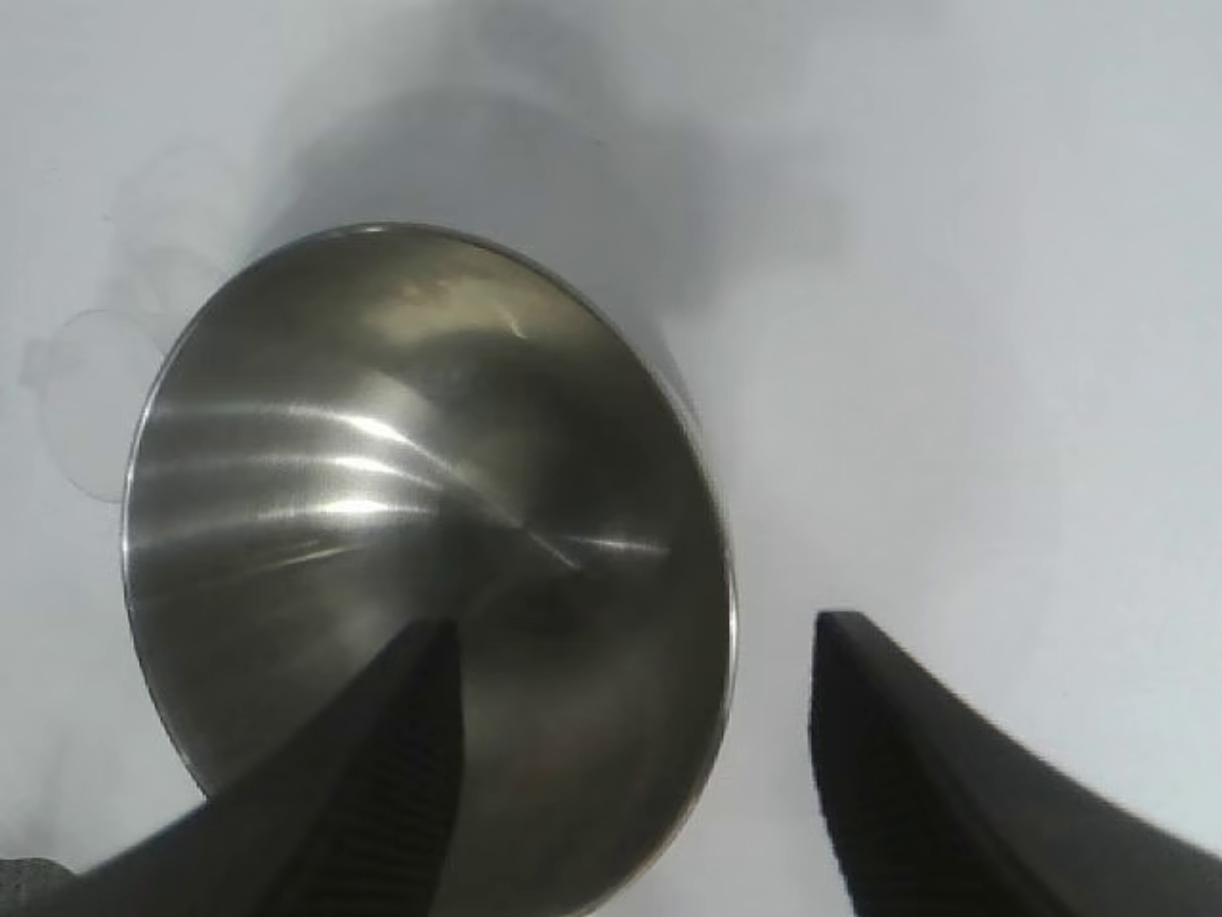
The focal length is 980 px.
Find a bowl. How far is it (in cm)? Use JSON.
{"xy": [396, 430], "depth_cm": 35.6}
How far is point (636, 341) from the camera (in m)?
0.349
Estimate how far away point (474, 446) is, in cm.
35.8
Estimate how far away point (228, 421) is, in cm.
31.5
